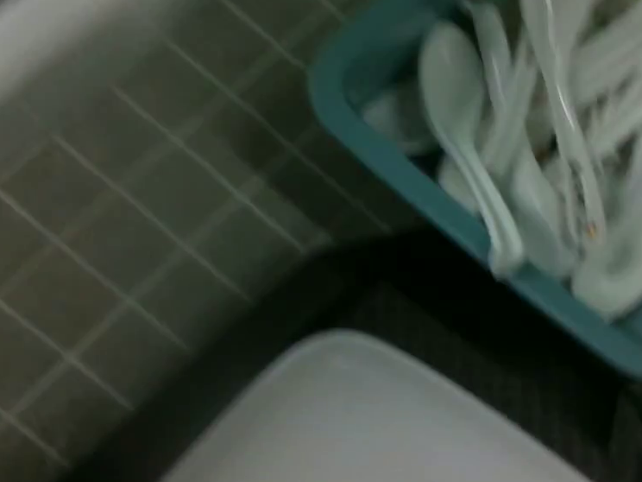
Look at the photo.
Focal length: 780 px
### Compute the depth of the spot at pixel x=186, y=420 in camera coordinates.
14.9 inches

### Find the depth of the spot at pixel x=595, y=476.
14.8 inches

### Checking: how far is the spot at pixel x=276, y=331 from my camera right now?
15.1 inches

